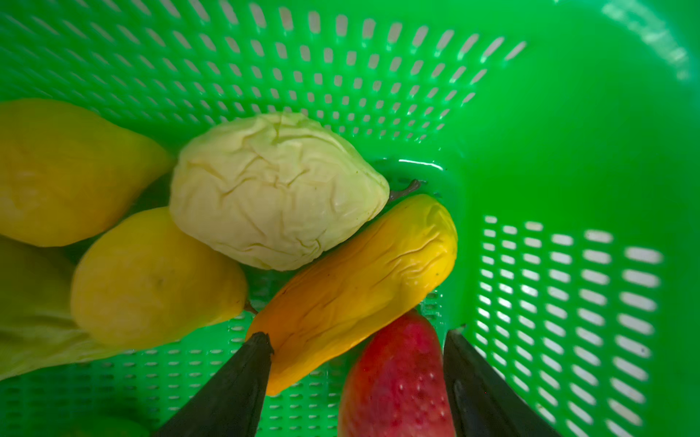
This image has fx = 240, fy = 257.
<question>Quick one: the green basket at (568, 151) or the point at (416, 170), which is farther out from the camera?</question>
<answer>The point at (416, 170).</answer>
